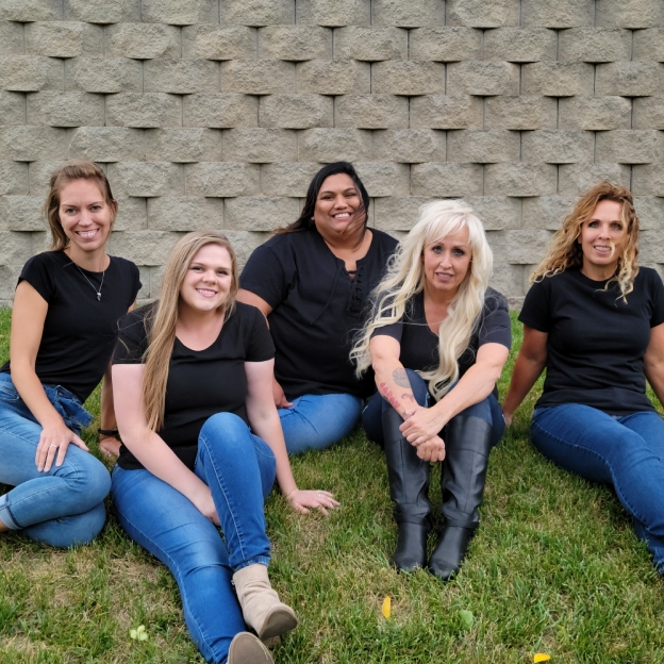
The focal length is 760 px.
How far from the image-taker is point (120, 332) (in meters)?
2.79

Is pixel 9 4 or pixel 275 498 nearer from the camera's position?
pixel 275 498

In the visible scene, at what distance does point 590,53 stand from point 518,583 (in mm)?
4740

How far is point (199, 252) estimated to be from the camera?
2.83 m

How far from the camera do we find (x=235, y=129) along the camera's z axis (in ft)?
19.8

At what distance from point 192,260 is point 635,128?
181 inches

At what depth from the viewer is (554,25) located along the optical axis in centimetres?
593

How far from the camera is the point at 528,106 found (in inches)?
238

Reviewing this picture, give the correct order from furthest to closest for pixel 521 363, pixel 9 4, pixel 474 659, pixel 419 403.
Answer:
pixel 9 4
pixel 521 363
pixel 419 403
pixel 474 659

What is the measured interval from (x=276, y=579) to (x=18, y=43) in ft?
16.4

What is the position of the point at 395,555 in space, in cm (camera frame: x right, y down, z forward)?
(23, 80, 273)

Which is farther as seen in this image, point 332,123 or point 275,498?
point 332,123

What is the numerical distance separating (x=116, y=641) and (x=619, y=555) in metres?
1.77

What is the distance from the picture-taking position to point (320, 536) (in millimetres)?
2945

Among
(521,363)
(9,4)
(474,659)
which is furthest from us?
(9,4)

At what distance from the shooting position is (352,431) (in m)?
3.99

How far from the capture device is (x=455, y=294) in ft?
10.7

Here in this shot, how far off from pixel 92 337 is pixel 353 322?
1.26 meters

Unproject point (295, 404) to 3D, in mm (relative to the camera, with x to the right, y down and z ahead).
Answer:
(-181, 360, 3770)

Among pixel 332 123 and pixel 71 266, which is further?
pixel 332 123

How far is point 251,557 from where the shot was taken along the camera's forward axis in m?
2.42

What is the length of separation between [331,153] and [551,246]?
9.36ft

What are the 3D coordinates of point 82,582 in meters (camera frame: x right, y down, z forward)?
(-0.86, 0.86, 2.63)
